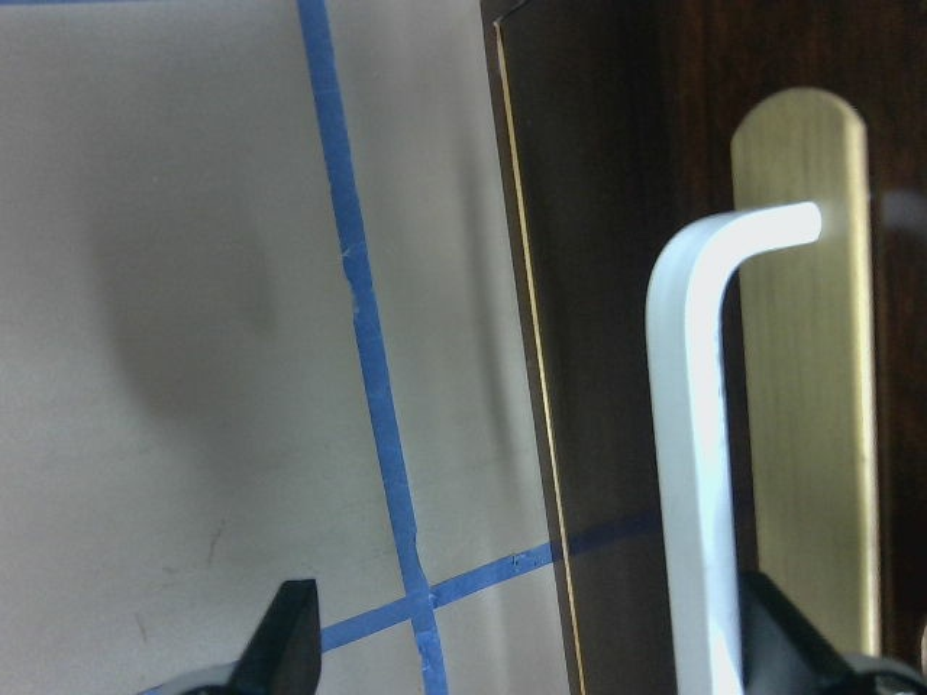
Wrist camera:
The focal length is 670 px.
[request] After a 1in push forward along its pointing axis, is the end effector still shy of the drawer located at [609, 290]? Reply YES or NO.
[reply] YES
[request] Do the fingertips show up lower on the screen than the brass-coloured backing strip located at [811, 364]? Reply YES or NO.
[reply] YES.
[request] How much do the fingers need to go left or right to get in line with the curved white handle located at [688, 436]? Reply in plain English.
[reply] The horizontal offset in the image from the tool tip to the curved white handle located at [688, 436] is 3.0cm right.
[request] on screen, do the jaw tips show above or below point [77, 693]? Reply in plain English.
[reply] In the picture, the jaw tips are above point [77, 693].
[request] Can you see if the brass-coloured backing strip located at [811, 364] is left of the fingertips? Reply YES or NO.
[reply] NO
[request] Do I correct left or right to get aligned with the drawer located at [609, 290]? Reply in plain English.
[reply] To grasp the drawer located at [609, 290], the jaws have to slide right.
